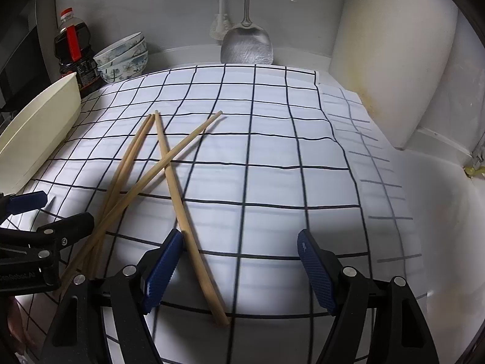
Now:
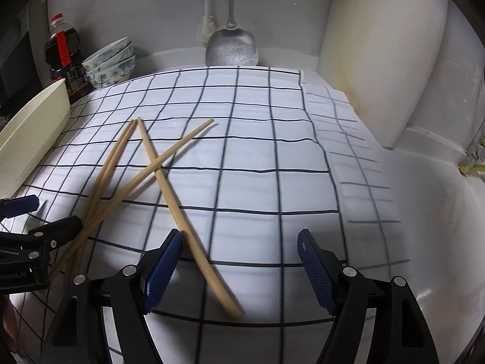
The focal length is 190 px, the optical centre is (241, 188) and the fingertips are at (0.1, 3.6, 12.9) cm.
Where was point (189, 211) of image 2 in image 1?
[216, 205]
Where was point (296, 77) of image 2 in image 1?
[312, 77]
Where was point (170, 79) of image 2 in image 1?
[186, 75]
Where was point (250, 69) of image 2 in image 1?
[267, 68]
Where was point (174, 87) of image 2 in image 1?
[191, 83]
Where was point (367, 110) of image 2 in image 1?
[380, 111]
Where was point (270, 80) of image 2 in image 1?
[286, 79]
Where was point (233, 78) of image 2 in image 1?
[251, 76]
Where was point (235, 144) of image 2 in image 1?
[259, 141]
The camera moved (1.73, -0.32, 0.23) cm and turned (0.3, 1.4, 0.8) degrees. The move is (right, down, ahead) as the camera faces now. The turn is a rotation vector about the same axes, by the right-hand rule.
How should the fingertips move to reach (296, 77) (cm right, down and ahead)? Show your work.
Match in image 1: (312, 77)
Lens distortion: too large to triangulate
Depth by eye ≈ 24.3 cm
Right of the camera ≈ 8.5 cm
Down from the camera ≈ -16.9 cm
From the fingertips = (right, down, depth) - fingertips = (8.5, -16.9, 24.3) - (0.1, 3.6, 12.9) = (8.4, -20.5, 11.4) cm
Between the fingers? no
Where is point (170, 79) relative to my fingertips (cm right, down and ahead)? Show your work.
Match in image 1: (186, 75)
Lens distortion: too large to triangulate
Depth by eye ≈ 24.8 cm
Right of the camera ≈ -11.2 cm
Down from the camera ≈ -17.3 cm
From the fingertips = (right, down, depth) - fingertips = (-11.2, -17.3, 24.8) - (0.1, 3.6, 12.9) = (-11.3, -20.9, 11.9) cm
Between the fingers? no
